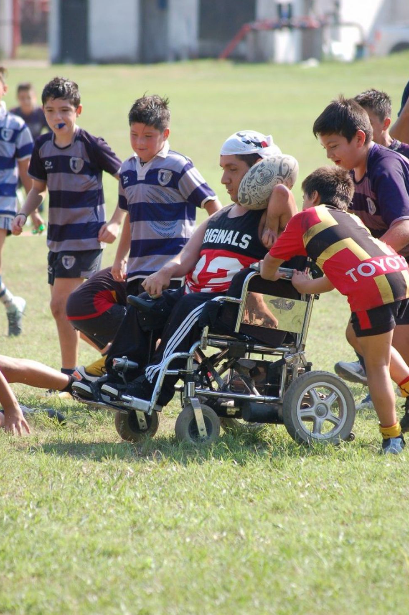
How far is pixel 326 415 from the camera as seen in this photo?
371 inches

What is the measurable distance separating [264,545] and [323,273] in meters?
2.81

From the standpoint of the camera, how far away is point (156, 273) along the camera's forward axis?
9.98m

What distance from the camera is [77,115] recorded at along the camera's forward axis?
12.9 meters

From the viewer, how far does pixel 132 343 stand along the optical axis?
9898mm

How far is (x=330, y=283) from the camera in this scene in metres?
9.13

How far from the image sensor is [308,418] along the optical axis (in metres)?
9.38

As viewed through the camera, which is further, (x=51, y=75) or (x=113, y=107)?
(x=51, y=75)

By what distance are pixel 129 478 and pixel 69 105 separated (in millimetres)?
4470

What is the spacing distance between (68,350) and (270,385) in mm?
3233

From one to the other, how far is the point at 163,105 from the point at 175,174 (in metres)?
0.43

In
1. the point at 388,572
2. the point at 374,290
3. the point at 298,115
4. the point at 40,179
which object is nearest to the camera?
the point at 388,572

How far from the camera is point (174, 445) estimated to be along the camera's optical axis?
9.44m

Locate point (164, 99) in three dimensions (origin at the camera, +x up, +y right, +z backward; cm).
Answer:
(130, -25, -1123)

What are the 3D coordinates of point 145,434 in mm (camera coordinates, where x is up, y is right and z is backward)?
(-700, -325, -9906)

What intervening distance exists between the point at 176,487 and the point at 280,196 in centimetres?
201

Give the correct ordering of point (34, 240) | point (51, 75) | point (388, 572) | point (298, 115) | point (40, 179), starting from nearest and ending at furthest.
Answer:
1. point (388, 572)
2. point (40, 179)
3. point (34, 240)
4. point (298, 115)
5. point (51, 75)

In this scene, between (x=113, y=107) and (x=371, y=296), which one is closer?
(x=371, y=296)

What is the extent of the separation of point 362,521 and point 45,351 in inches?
302

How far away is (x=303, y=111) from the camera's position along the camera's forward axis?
5703 cm

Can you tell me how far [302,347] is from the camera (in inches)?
380

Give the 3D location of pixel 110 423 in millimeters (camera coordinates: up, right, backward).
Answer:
(-698, -565, -10843)
